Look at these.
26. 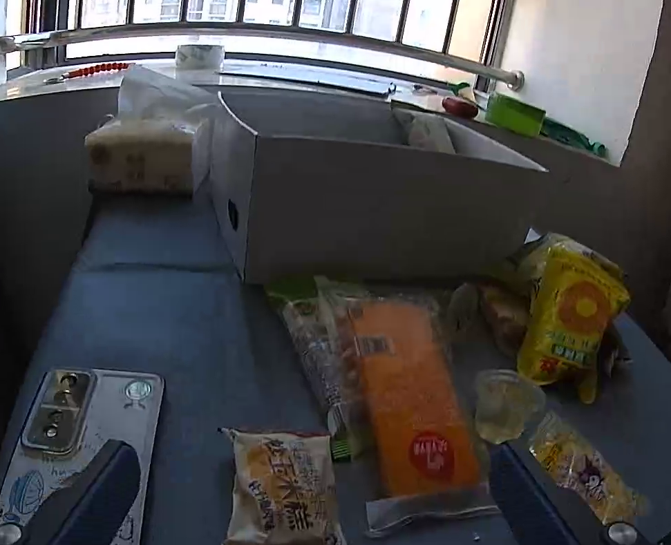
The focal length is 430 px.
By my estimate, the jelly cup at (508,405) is 0.230m from the camera.
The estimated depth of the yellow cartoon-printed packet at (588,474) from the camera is 0.194m.
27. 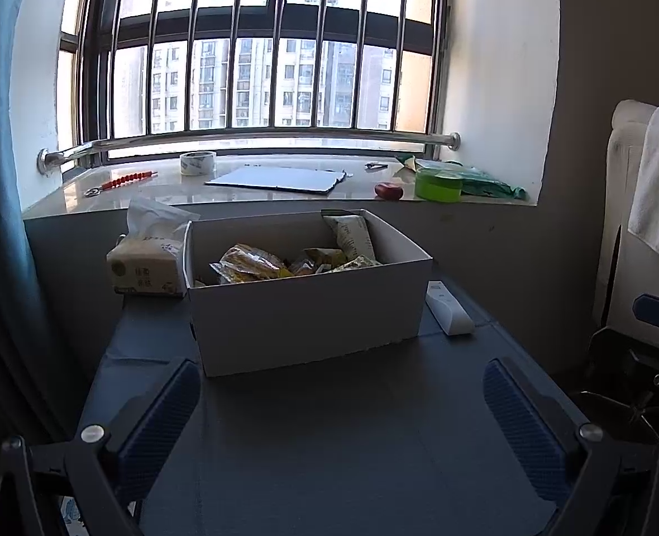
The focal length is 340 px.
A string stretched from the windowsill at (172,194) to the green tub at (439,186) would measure 0.534m.
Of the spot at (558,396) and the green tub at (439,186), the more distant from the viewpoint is the green tub at (439,186).
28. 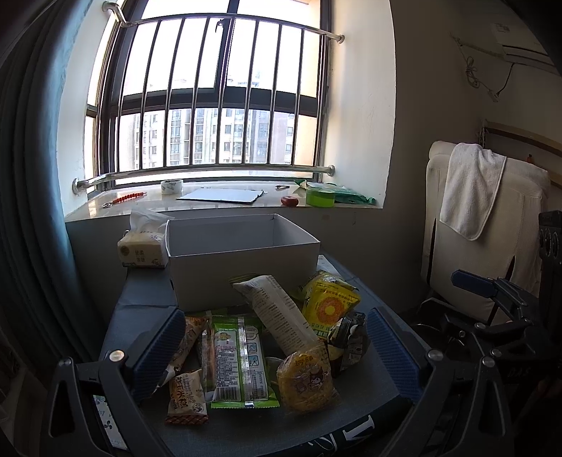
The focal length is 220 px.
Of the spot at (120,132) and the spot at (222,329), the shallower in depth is the spot at (222,329).
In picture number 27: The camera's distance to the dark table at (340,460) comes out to 0.283m.
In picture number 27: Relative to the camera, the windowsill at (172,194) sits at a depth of 0.623m.
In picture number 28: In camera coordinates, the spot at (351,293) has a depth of 0.355m.
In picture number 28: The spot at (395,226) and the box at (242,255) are 0.761m apart.
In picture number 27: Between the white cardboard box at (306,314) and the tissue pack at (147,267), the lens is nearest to the white cardboard box.
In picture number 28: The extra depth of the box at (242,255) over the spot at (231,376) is 0.157m.
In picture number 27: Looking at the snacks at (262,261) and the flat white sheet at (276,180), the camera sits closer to the snacks.
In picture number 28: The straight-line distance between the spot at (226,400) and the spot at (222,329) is 0.110m.
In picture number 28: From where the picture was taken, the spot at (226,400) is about 0.193m away.
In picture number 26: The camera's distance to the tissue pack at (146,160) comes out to 0.427m.
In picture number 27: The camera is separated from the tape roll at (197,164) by 0.783m.
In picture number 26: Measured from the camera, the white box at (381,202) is 0.329m away.
